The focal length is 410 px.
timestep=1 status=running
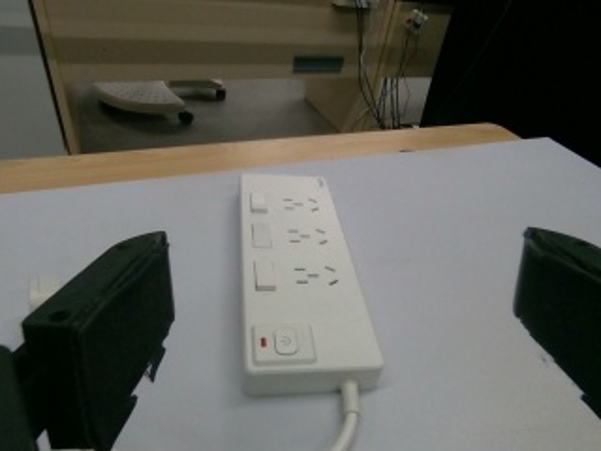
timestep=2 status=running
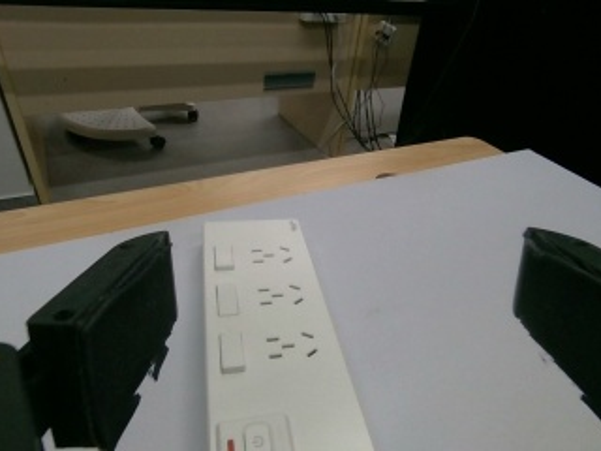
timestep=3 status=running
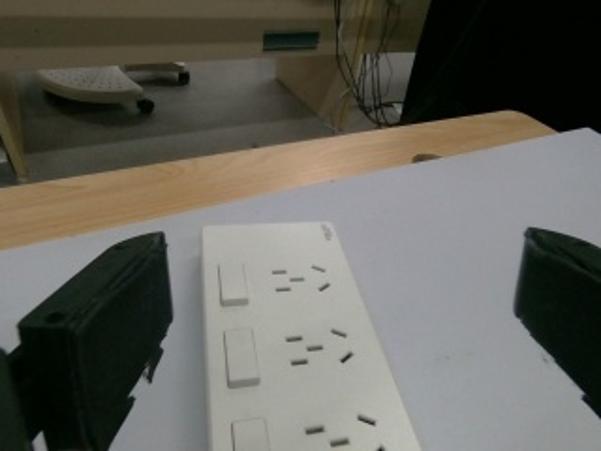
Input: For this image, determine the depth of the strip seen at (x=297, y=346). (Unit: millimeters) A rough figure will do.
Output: approx. 198 mm
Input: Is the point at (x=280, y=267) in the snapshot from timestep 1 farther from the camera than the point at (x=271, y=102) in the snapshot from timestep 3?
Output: no
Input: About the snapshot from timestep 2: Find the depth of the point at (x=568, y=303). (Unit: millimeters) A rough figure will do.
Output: approx. 79 mm
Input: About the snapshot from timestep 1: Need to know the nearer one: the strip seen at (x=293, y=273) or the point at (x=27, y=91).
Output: the strip seen at (x=293, y=273)
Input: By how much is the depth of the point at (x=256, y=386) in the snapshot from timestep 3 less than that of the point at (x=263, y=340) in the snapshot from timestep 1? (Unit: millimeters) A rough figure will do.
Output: 71 mm
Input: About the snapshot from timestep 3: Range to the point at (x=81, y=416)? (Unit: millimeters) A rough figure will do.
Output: approx. 62 mm
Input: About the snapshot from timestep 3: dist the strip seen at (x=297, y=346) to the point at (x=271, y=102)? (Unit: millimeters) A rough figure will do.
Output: approx. 1811 mm
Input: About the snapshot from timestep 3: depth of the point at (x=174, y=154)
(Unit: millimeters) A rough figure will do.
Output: approx. 1464 mm
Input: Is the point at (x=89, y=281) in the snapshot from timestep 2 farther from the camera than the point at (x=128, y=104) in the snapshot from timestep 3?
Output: no
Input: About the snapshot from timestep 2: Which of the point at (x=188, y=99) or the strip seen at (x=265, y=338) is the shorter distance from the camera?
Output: the strip seen at (x=265, y=338)
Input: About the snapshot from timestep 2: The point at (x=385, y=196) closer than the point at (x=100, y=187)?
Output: yes
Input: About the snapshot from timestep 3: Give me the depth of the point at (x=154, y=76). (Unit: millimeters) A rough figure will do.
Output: approx. 1928 mm
